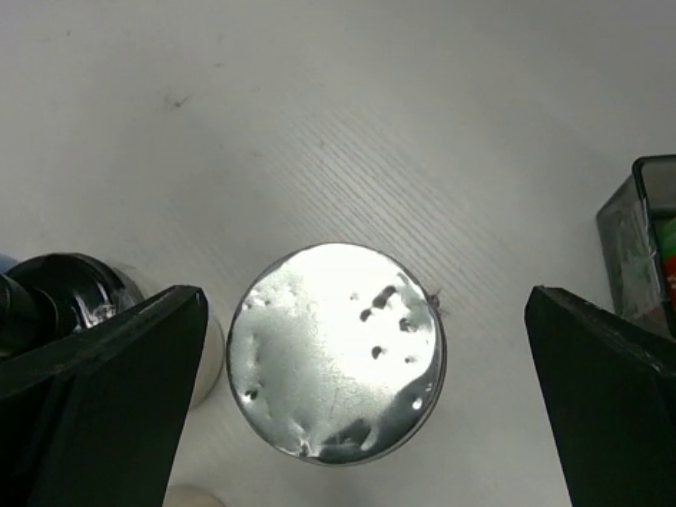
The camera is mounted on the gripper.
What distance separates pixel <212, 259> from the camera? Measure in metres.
0.313 m.
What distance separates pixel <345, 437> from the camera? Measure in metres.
0.142 m.
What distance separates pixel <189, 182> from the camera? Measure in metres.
0.326 m.
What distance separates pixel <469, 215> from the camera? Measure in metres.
0.304 m.
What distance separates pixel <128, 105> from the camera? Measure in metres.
0.344 m.
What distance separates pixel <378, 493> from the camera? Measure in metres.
0.275 m.
